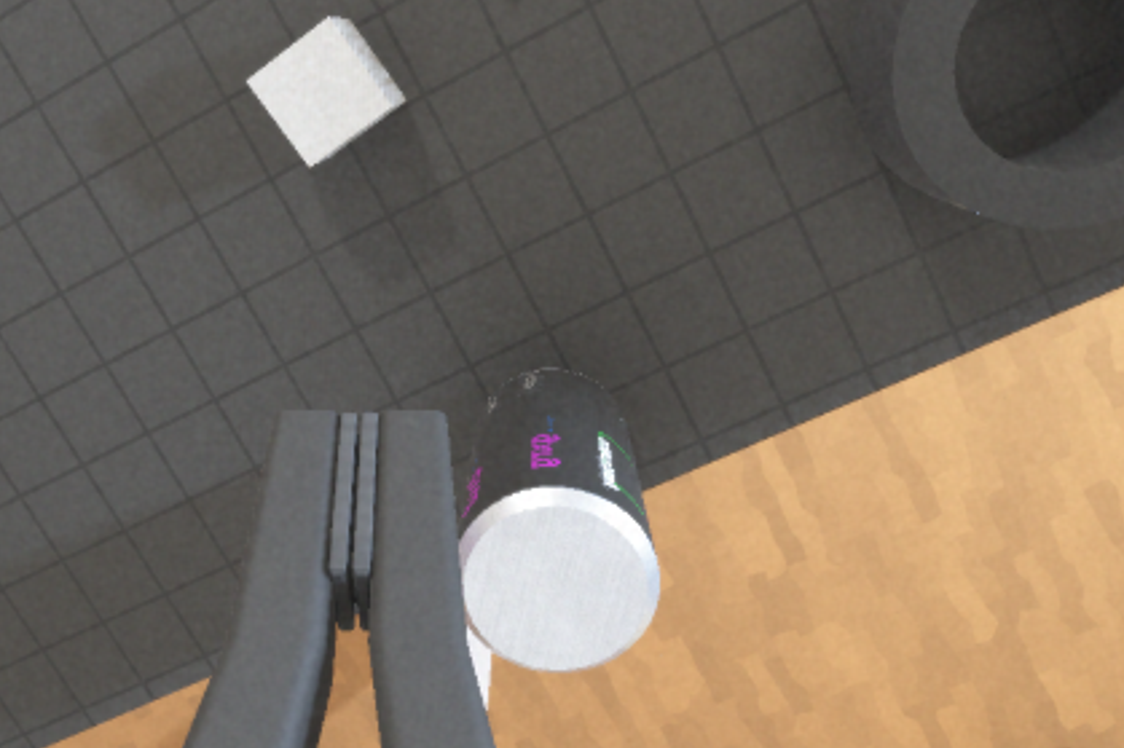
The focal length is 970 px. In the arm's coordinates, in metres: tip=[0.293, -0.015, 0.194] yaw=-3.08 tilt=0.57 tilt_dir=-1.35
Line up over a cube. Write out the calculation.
Cube: at (325, 89)
Going straight down, the gripper lands at: (482, 176)
Offset right in the picture ≈ -0.056 m
Offset up in the picture ≈ 0.038 m
Picture right, in the arm's axes = (cos(yaw), sin(yaw)) = (cos(-3.08), sin(-3.08)) = (-0.998, -0.062)
Picture up, in the arm's axes = (-sin(yaw), cos(yaw)) = (0.062, -0.998)
Move = offset right * picture right + offset up * picture up = -0.056 * (-0.998, -0.062) + 0.038 * (0.062, -0.998) = (0.058, -0.034) m
New position = tip + move = (0.293, -0.015) + (0.058, -0.034) = (0.351, -0.049) m
Distance to move = sqrt(0.058^2 + (-0.034)^2) = 0.067 m
Lined up before the move (within 0.02 m)? 0.067 >= 0.02, so no
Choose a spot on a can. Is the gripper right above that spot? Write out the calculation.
Can: at (556, 526)
Going straight down, the gripper lands at: (482, 176)
Offset right in the picture ≈ 0.030 m
Offset up in the picture ≈ -0.092 m
Picture right, in the arm's axes = (cos(yaw), sin(yaw)) = (cos(-3.08), sin(-3.08)) = (-0.998, -0.062)
Picture up, in the arm's axes = (-sin(yaw), cos(yaw)) = (0.062, -0.998)
Move = offset right * picture right + offset up * picture up = 0.030 * (-0.998, -0.062) + (-0.092) * (0.062, -0.998) = (-0.036, 0.090) m
New position = tip + move = (0.293, -0.015) + (-0.036, 0.090) = (0.257, 0.075) m
Distance to move = sqrt((-0.036)^2 + 0.090^2) = 0.097 m
Lined up (within 0.02 m)? 0.097 >= 0.02, so no
